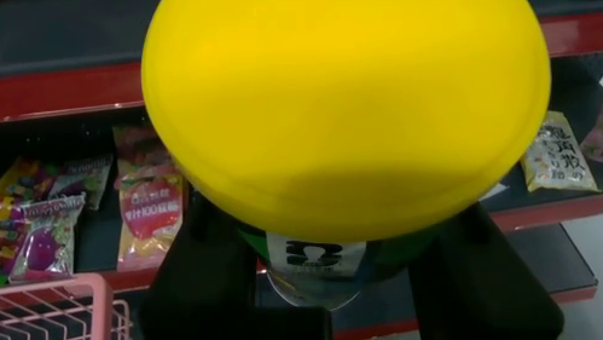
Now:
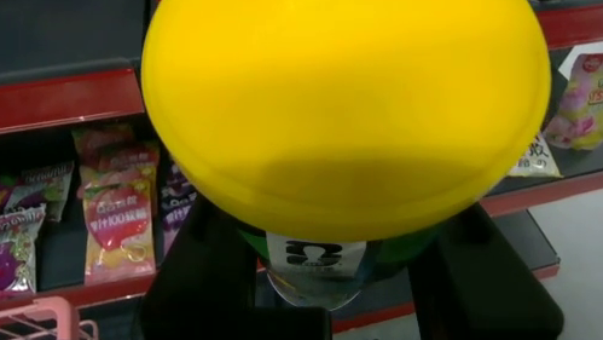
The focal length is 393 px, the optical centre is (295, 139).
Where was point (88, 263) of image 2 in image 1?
[122, 250]
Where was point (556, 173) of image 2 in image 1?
[593, 187]
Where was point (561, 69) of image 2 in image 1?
[602, 79]
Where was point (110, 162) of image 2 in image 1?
[146, 157]
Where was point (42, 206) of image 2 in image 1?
[83, 194]
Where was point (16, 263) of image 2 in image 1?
[56, 246]
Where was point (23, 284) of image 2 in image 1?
[62, 266]
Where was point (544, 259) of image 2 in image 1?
[580, 280]
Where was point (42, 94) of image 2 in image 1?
[93, 81]
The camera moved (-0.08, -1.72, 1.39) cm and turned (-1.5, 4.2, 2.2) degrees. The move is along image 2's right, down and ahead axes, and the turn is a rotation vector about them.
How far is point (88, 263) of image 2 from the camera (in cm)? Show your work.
In image 1: (122, 250)
Lens distortion: small
With the camera's turn undone = (122, 250) rotated by (1.5, -4.2, -2.2) degrees = (92, 250)
Parallax in y = 250 - 263 = -13 px
Pixels from centre = 250 - 139 = 111 px
Depth = (focal length · move down - pixels from centre · move ahead) / parallax = (393 · (-1.72) - 111 · 1.39) / (-13) = (-675.96 - 154.29) / (-13) = -830.25 / (-13) = 63.9 cm
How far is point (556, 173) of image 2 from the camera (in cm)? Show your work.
In image 1: (593, 187)
Lens distortion: small
With the camera's turn undone = (593, 187) rotated by (1.5, -4.2, -2.2) degrees = (551, 164)
Parallax in y = 164 - 173 = -9 px, too small to triangulate
Depth ≈ 75.8 cm
